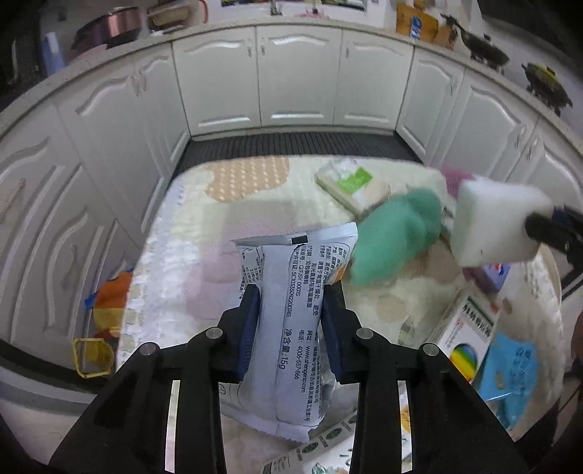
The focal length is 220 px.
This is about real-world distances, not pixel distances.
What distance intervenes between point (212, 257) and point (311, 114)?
4.321 feet

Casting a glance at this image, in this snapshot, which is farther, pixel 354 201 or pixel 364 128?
pixel 364 128

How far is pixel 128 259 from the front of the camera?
598 mm

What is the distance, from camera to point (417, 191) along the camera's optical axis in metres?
0.190

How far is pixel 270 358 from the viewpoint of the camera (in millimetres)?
101

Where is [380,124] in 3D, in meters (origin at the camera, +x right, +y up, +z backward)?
(0.630, 0.776, -1.296)

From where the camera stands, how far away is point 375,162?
288 mm

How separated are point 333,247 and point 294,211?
117mm

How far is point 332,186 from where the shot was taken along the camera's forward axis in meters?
0.235

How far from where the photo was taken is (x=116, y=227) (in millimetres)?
543

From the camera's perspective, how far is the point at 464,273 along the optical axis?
0.187 meters

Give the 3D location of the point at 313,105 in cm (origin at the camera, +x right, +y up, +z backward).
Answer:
(15.0, 80.7, -118.5)

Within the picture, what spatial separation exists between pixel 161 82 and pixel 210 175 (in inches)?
37.58

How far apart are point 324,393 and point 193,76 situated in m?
1.392

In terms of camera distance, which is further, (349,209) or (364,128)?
(364,128)

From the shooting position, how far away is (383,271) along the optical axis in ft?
0.538

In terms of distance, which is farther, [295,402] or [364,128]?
[364,128]

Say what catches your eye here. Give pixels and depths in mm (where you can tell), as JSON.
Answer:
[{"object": "green-and-white packet", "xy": [349, 182], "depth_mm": 232}, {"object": "blue packet", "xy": [510, 371]}, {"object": "silver printed snack wrapper", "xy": [295, 313], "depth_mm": 105}, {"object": "quilted table cover", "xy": [196, 233], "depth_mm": 216}, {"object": "rainbow circle", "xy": [464, 361]}, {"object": "green cloth", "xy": [396, 237], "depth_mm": 163}]
